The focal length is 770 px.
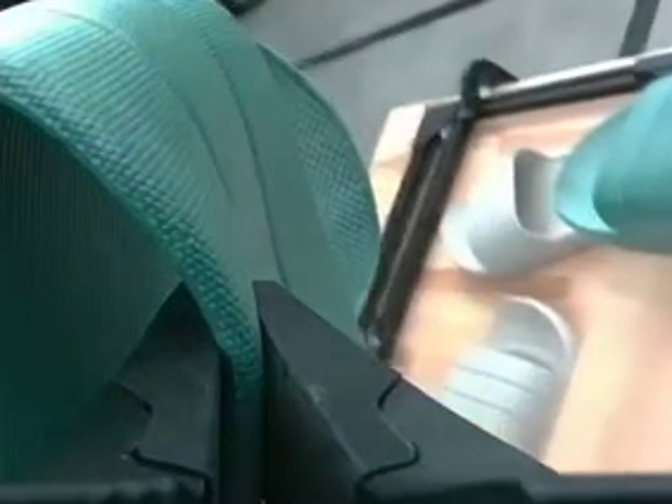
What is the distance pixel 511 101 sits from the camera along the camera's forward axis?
891mm

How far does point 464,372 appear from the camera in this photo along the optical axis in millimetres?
702

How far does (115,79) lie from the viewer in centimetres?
9.3

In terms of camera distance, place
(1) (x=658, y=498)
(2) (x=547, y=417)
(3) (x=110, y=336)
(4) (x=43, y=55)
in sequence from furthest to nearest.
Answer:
(2) (x=547, y=417) > (3) (x=110, y=336) > (4) (x=43, y=55) > (1) (x=658, y=498)

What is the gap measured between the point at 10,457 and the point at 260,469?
0.256 feet

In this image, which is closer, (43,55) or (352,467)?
(352,467)

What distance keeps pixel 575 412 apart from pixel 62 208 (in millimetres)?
402

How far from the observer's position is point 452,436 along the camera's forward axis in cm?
6.9

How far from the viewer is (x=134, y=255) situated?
0.488 feet

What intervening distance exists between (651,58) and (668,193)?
387 mm

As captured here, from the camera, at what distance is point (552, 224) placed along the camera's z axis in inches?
28.72

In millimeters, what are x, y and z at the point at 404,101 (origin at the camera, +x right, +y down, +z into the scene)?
(237, -553, 2889)

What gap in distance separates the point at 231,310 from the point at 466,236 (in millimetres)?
724

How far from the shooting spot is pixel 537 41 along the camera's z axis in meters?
2.422

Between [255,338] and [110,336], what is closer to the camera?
[255,338]

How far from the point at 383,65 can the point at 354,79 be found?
0.643 feet

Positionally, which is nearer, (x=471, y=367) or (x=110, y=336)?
(x=110, y=336)

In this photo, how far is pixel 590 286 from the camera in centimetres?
71.2

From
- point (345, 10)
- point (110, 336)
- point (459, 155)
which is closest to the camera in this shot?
point (110, 336)

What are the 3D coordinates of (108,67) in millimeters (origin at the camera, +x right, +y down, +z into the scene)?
(-29, -23, 94)

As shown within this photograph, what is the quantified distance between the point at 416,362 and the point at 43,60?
782 millimetres

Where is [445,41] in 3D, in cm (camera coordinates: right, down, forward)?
(37.9, -76.0, 286.0)

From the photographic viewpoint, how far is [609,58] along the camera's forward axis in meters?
2.156
